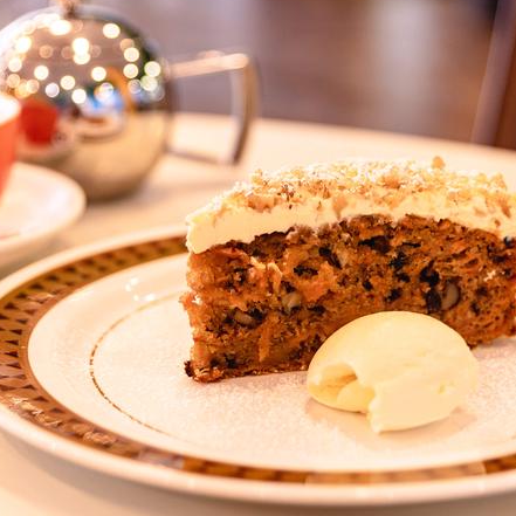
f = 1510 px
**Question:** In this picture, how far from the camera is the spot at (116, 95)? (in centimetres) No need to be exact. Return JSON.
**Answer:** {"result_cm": 68}

